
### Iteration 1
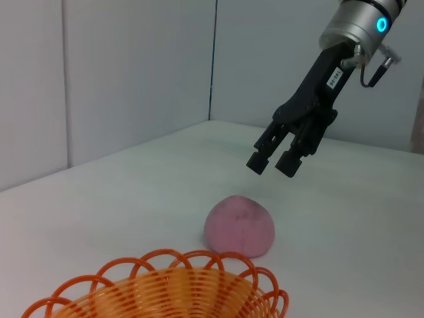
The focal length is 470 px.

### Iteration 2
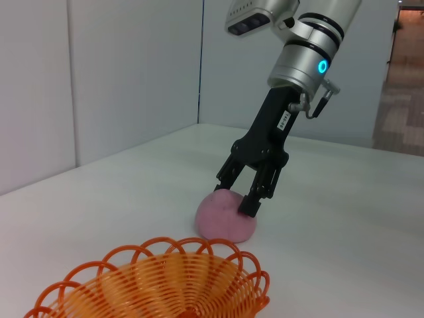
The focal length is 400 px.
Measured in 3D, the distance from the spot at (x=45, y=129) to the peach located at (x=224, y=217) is 29 cm.
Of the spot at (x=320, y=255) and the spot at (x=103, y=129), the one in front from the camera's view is the spot at (x=320, y=255).
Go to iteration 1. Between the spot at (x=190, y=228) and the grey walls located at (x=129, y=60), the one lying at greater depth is the grey walls located at (x=129, y=60).
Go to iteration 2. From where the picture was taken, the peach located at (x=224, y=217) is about 40 cm away.
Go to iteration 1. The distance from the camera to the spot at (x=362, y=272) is 40 cm.
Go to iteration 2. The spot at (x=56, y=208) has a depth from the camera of 47 cm.
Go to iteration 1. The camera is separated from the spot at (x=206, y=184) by 59 cm.
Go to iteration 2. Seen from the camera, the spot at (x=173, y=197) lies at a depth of 52 cm.
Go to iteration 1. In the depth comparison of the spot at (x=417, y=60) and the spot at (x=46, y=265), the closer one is the spot at (x=46, y=265).
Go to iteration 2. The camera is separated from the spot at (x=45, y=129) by 54 cm.
